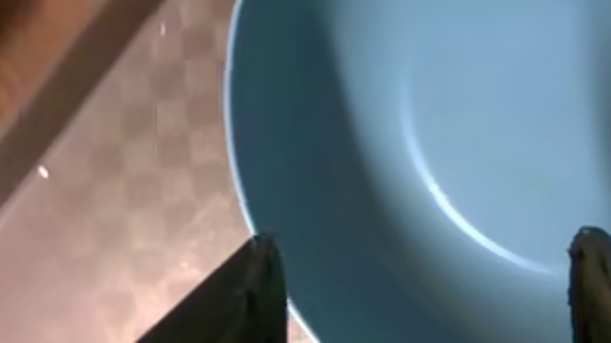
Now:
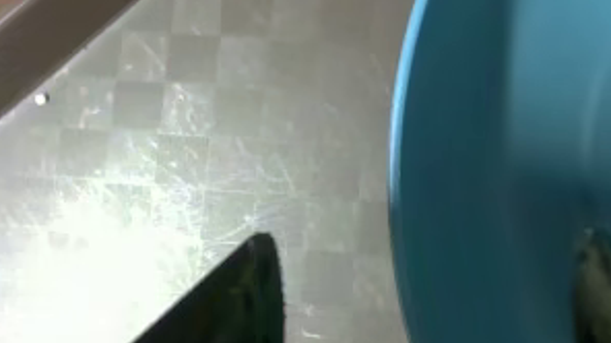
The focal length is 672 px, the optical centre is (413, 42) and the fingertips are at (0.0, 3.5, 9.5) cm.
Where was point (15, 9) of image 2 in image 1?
[14, 110]
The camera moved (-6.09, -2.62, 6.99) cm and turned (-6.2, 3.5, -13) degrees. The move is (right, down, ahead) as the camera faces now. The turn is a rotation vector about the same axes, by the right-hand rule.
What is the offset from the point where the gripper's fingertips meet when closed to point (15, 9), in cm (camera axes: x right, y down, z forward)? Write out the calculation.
Match in image 1: (14, 110)
Lens distortion: small
Corrected for the turn = (14, 110) rotated by (6.2, -3.5, 13) degrees = (-41, -61)
Disparity in y = -61 − 9 = -70 px
Pixels from centre = -61 − 42 = -103 px
Depth = (focal length × move down − pixels from centre × move ahead) ÷ disparity = (672 × (-2.62) − (-103) × 6.99) ÷ (-70) = (-1760.64 − (-719.97)) ÷ (-70) = -1040.67 ÷ (-70) = 14.9 cm
Right of the camera = (x − centre x) × depth ÷ focal length = (15 − 413) × 14.9 ÷ 672 = -8.8 cm
Down from the camera = (y − centre y) × depth ÷ focal length = (9 − 42) × 14.9 ÷ 672 = -0.7 cm
From the fingertips = (right, down, depth) − fingertips = (-8.8, -0.7, 14.9) − (0.0, 3.5, 9.5) = (-8.8, -4.2, 5.4) cm
If I closed now, would that point be between the fingertips? no
